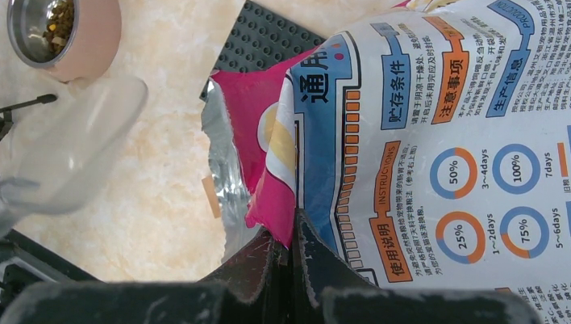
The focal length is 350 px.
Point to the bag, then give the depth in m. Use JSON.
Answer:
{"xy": [481, 132], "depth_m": 0.199}

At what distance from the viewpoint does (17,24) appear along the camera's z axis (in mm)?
490

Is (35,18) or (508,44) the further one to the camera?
(35,18)

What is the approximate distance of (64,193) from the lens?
0.537 m

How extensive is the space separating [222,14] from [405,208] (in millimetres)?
336

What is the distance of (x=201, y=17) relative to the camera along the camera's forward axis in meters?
0.434

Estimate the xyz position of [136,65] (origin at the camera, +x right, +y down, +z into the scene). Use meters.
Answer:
(-0.199, -0.129, 0.475)

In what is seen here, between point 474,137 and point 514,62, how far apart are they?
1.75 inches

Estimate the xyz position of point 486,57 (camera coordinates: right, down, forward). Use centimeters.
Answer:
(10.4, -5.4, 17.6)

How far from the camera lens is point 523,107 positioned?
198 mm

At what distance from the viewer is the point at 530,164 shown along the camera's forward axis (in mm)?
200

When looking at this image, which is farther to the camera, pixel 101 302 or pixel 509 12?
pixel 509 12

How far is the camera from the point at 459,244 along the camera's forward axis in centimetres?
19.3

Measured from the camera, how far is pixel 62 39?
494mm

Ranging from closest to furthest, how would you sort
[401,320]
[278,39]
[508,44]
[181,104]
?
[401,320] < [508,44] < [278,39] < [181,104]

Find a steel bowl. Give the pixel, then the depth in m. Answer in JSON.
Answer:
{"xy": [43, 14], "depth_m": 0.505}

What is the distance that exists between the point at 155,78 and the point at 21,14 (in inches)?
8.53

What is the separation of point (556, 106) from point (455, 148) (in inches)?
2.67

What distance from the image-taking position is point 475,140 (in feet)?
0.652
